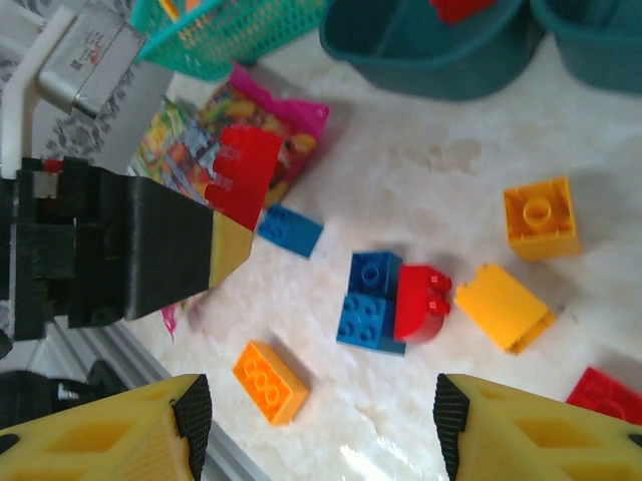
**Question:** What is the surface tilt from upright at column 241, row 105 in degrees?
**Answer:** 58°.

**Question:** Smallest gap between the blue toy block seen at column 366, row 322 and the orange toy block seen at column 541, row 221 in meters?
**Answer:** 0.075 metres.

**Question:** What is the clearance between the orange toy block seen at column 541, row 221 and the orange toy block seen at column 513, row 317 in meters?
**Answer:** 0.011 metres.

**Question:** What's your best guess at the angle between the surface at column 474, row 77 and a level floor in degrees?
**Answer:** 77°.

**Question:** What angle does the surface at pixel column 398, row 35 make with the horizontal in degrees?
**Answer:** 4°.

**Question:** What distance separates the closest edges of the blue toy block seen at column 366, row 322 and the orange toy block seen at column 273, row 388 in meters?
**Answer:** 0.061 metres.

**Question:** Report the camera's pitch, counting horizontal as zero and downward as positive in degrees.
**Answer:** 48°.

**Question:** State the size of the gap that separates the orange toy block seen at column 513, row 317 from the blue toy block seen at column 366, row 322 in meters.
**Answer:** 0.038 metres.

